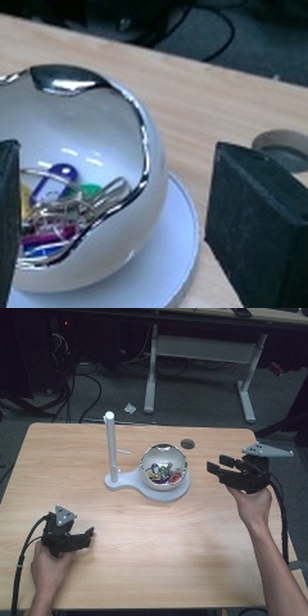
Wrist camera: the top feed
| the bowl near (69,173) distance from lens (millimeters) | 321 |
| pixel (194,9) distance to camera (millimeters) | 1925 |
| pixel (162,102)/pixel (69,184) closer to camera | pixel (69,184) |
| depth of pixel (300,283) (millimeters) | 79 |
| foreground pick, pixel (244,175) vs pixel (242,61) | pixel (244,175) |
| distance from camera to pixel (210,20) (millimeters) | 1858 |
